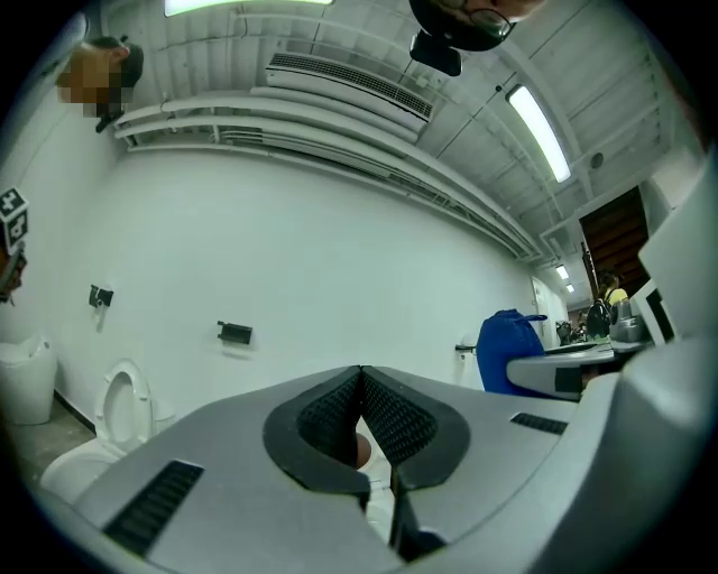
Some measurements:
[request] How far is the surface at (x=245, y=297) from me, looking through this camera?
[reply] approximately 94.4 centimeters
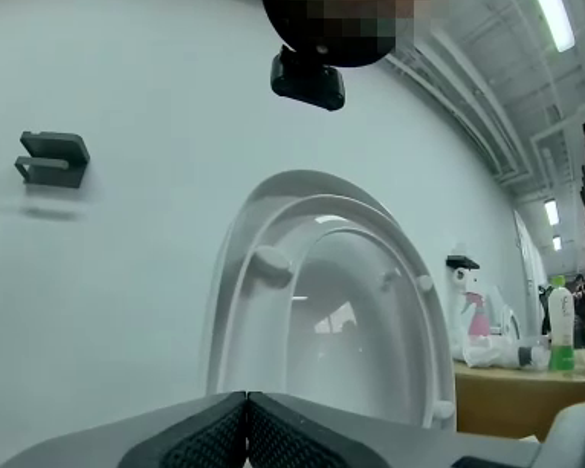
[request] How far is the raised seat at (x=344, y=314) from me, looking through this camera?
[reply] approximately 34.8 centimeters
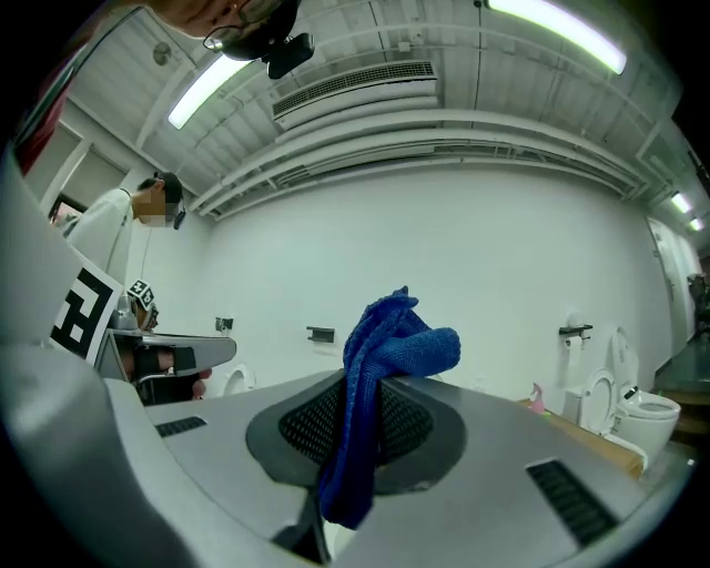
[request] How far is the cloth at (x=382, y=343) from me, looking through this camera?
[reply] approximately 9.7 centimeters
